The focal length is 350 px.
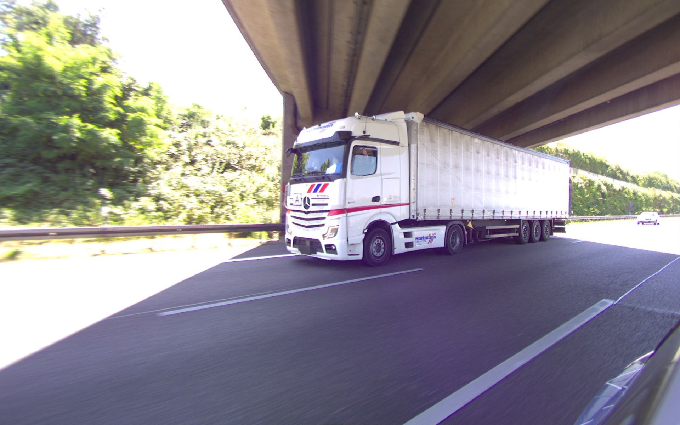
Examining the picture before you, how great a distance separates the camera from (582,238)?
58.4 feet

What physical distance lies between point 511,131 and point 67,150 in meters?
20.7

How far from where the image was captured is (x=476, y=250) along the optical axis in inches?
479

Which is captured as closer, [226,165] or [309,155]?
[309,155]

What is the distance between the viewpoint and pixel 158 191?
15334mm

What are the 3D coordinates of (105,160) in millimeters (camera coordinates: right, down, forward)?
(-10066, -2007, 15367)

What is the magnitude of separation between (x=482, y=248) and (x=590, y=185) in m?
54.8

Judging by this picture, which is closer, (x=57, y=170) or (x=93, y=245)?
(x=93, y=245)

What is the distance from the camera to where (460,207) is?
37.3 ft

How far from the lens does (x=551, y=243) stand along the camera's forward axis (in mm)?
14911

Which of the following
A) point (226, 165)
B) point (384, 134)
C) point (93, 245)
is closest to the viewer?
point (384, 134)

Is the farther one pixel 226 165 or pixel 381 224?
pixel 226 165

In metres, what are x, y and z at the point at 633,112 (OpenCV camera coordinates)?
(10.85, -3.36, 12.78)

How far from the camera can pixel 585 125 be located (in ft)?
50.0

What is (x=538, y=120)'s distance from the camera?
1529 centimetres

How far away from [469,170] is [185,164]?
47.7 feet

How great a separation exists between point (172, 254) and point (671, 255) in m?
15.8

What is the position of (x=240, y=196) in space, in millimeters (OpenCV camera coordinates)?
(-5039, -599, 18694)

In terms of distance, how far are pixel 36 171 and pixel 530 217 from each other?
68.3ft

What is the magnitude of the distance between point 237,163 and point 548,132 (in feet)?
56.1

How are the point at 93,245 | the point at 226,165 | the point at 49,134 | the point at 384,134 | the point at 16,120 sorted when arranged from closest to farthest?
the point at 384,134
the point at 93,245
the point at 16,120
the point at 49,134
the point at 226,165

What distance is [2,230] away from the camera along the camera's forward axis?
29.7 ft

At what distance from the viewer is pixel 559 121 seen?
17.1m
